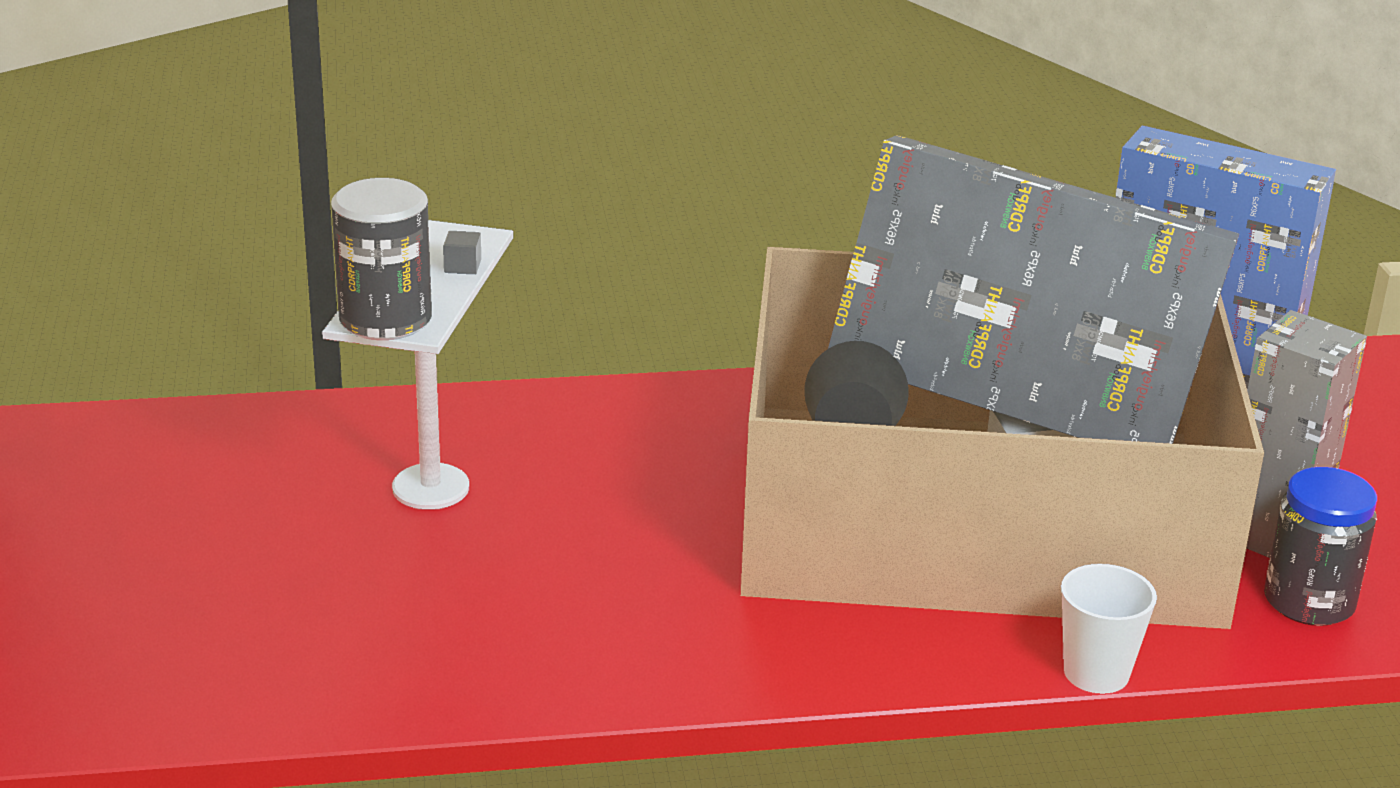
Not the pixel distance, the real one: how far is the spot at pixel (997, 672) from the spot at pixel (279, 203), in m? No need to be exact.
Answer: 2.9
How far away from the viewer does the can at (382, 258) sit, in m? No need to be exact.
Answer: 1.7
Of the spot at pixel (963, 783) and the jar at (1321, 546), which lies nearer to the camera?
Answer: jar at (1321, 546)
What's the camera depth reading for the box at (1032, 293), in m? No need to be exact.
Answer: 1.8
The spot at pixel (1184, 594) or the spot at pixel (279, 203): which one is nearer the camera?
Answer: spot at pixel (1184, 594)
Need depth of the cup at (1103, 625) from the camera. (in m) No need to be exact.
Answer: 1.7
